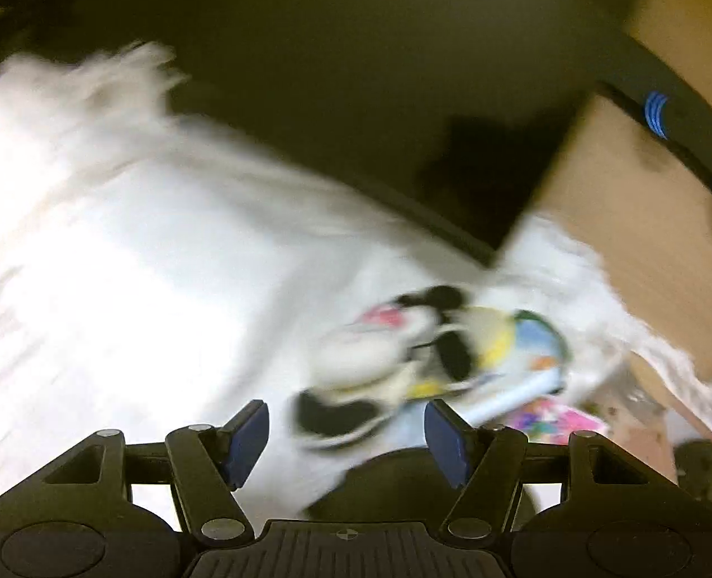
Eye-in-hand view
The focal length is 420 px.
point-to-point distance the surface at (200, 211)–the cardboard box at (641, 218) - 51.2 centimeters.
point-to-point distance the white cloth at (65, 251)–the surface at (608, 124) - 55.6 centimeters.
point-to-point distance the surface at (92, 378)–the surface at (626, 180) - 57.2 centimeters.
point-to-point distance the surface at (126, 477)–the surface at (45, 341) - 19.6 centimeters.
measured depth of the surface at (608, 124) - 40.8 centimeters.
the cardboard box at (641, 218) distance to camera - 45.0 centimeters.
